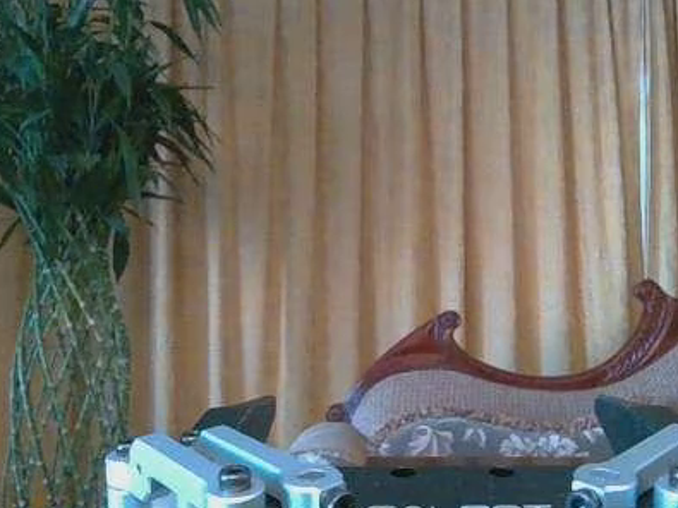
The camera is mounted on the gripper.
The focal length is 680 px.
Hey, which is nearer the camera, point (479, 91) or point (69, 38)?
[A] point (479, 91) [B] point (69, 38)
[B] point (69, 38)
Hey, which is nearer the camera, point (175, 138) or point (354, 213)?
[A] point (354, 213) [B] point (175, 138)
[B] point (175, 138)
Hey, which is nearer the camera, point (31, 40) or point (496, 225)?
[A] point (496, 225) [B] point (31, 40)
[B] point (31, 40)
